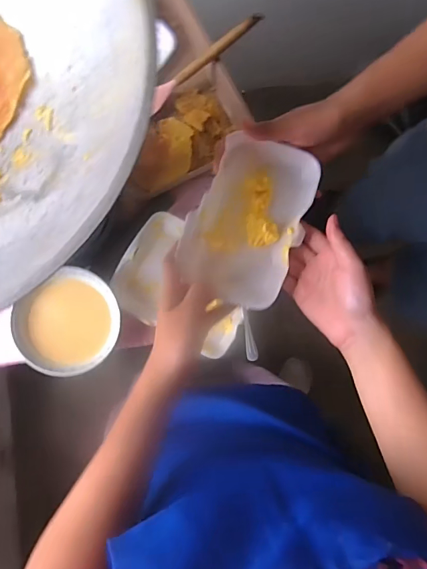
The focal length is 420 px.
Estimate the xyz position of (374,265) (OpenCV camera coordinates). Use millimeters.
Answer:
(512, -57, 1333)

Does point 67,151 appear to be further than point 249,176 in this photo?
No

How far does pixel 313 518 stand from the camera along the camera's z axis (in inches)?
10.19

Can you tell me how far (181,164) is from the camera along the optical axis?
2.493ft

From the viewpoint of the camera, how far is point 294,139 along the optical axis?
0.46 meters

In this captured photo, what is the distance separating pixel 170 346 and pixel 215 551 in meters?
0.20

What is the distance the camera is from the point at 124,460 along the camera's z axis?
0.38m

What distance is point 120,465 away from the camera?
374 millimetres

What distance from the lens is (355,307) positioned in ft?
1.35

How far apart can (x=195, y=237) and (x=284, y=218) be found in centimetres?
10.1

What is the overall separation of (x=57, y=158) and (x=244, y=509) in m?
0.35

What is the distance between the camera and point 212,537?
0.865 ft

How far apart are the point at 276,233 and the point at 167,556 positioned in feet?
1.06

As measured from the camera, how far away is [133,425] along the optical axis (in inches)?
15.28

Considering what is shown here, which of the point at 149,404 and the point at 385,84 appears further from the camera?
the point at 385,84

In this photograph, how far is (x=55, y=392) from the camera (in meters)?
1.54

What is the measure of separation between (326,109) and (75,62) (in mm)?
252

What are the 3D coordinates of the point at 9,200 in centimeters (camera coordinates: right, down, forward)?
(-19.8, -8.1, 41.6)

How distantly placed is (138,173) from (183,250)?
0.38 meters

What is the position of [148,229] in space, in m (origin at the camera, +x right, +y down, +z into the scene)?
(-0.111, -0.094, 0.741)
